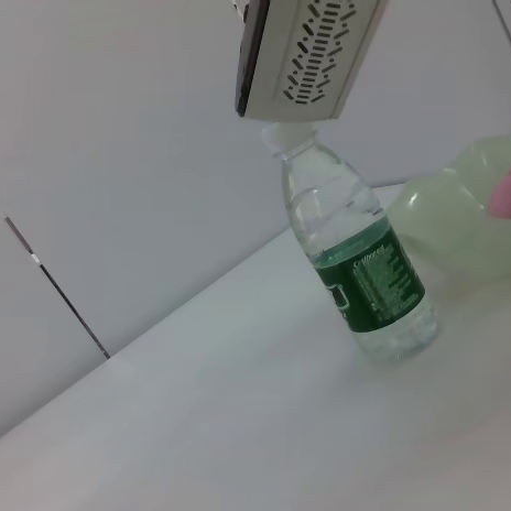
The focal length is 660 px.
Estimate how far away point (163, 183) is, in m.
0.875
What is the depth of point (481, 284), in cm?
49.0
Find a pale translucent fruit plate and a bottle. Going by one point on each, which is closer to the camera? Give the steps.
Pale translucent fruit plate: at (442, 220), depth ≈ 58.1 cm
Bottle: at (339, 223), depth ≈ 42.3 cm
Compare the depths: 42.3 < 58.1
Closer: bottle
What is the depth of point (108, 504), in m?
0.490
